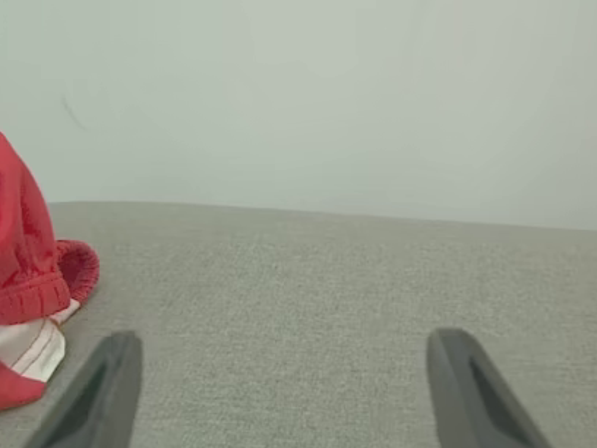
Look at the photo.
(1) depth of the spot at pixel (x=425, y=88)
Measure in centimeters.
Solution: ~64.1 cm
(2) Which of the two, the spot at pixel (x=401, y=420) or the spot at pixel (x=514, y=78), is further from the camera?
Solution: the spot at pixel (x=514, y=78)
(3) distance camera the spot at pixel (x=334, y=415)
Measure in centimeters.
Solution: ~28.7 cm
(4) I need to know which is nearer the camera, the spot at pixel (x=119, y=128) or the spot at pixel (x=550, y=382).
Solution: the spot at pixel (x=550, y=382)
